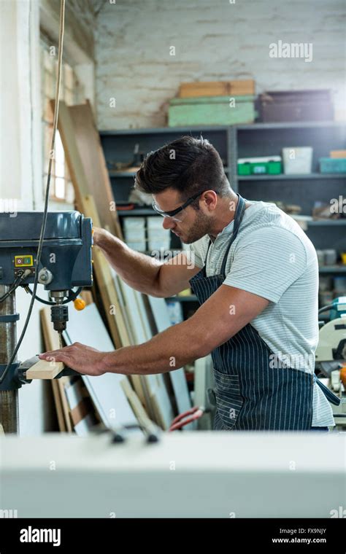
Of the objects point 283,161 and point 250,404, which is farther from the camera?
point 283,161

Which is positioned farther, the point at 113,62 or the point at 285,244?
the point at 113,62

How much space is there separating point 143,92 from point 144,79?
0.37 ft

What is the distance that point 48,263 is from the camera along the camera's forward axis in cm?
132

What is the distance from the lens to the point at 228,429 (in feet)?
5.32

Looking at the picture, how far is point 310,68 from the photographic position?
463cm

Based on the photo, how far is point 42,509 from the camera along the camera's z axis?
41cm

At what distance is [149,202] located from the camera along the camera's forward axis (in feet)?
14.1

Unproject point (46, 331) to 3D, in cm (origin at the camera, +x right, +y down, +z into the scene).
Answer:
(-65, 28, 280)

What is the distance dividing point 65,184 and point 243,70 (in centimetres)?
186

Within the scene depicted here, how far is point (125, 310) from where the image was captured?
3.66m

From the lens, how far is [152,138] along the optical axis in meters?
4.70

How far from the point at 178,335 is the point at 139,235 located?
299 centimetres

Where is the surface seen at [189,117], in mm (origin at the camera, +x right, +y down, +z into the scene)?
(129, -1257, 4297)

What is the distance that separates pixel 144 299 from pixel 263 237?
2.81m

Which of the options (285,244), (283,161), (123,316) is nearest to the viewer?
(285,244)

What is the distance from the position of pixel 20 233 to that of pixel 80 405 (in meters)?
1.92

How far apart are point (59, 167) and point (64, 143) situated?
56 centimetres

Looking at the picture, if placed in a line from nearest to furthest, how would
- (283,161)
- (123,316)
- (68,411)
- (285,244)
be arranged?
(285,244), (68,411), (123,316), (283,161)

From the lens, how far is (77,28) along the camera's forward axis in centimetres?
408

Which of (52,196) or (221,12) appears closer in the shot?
(52,196)

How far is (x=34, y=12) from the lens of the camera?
2.91m

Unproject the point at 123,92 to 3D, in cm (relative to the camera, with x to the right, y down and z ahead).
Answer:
(-42, -159, 470)
